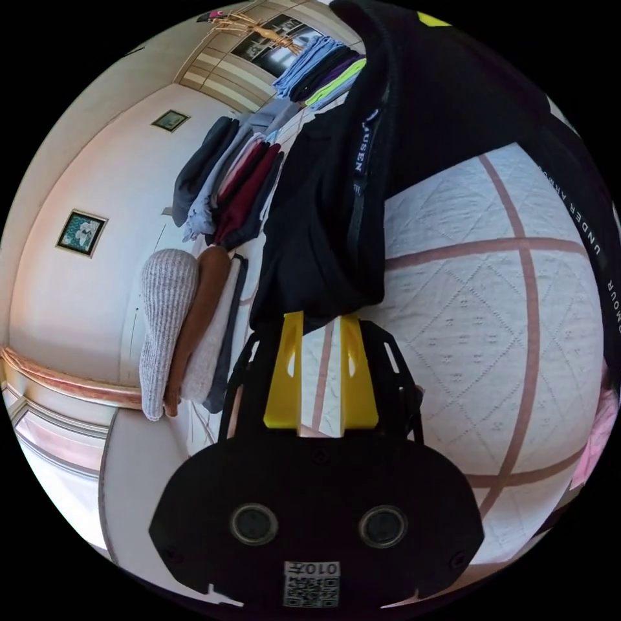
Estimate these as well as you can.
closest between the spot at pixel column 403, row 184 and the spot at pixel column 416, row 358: the spot at pixel column 416, row 358
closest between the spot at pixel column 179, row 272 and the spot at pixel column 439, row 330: the spot at pixel column 439, row 330
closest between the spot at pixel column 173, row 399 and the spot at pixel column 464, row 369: the spot at pixel column 464, row 369
